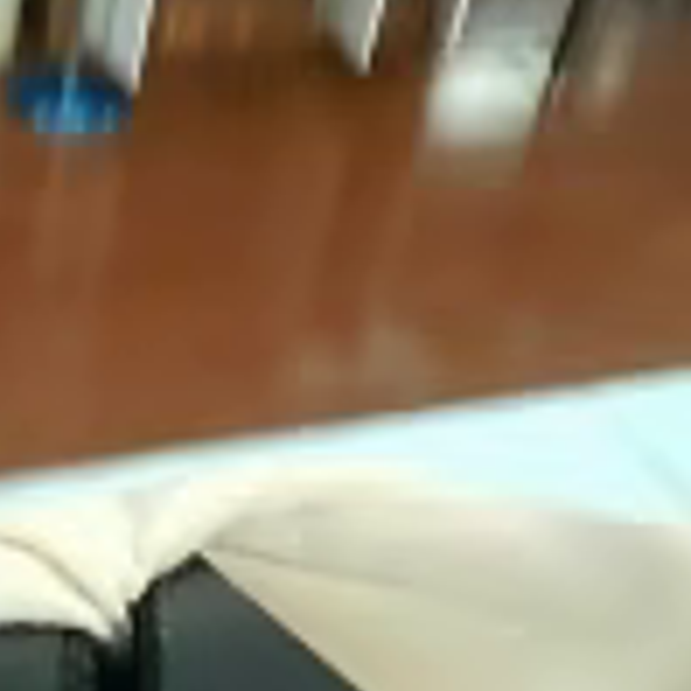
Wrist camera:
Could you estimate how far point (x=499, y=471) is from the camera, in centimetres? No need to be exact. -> About 118 cm.
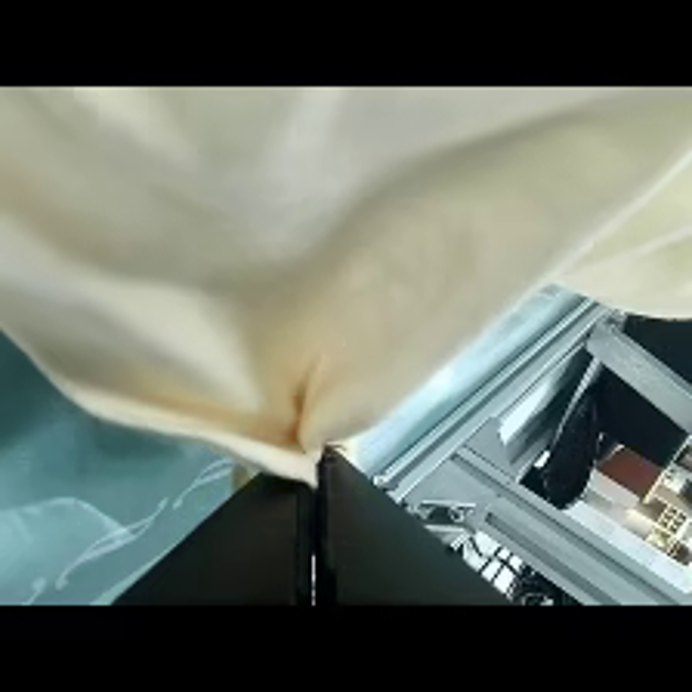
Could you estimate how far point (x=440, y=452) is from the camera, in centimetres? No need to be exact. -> About 33 cm.
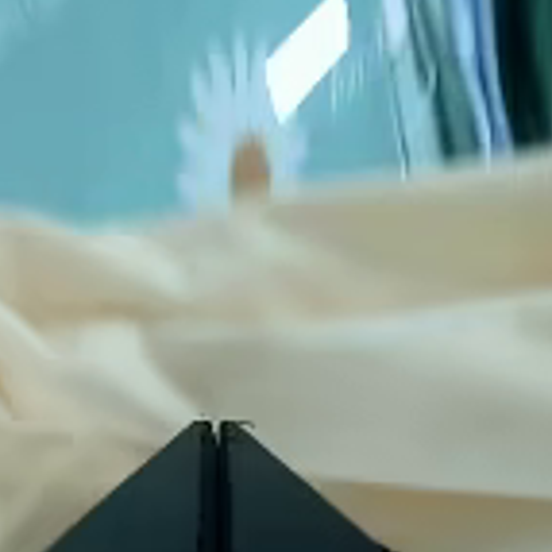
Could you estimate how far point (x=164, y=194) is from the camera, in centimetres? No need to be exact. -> About 37 cm.
